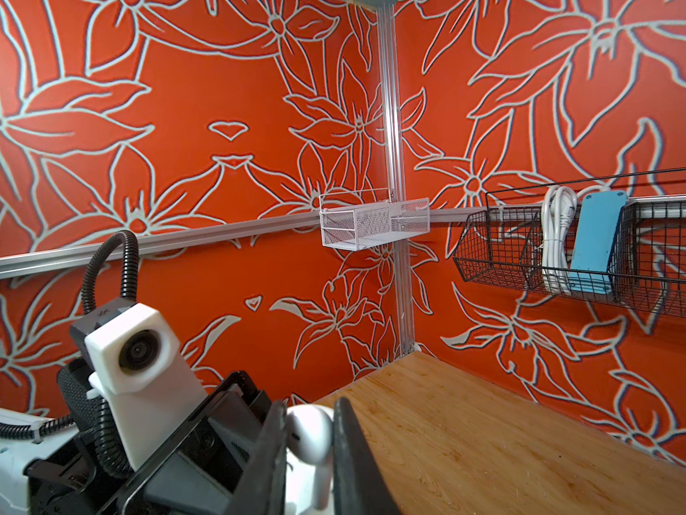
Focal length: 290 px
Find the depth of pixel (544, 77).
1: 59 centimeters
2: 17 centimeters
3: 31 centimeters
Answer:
1
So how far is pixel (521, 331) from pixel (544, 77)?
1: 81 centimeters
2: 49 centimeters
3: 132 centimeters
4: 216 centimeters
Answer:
2
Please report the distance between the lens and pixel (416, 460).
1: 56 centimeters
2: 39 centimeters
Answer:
1
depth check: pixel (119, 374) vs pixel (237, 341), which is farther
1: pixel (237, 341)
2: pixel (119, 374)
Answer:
1
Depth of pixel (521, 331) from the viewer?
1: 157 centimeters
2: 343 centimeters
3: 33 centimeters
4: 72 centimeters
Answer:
4
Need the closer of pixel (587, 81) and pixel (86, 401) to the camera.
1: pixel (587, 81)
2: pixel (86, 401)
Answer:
2
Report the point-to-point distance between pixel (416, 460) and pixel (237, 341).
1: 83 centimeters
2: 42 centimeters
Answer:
2
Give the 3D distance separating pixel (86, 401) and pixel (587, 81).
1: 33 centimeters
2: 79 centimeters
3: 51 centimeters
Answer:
2
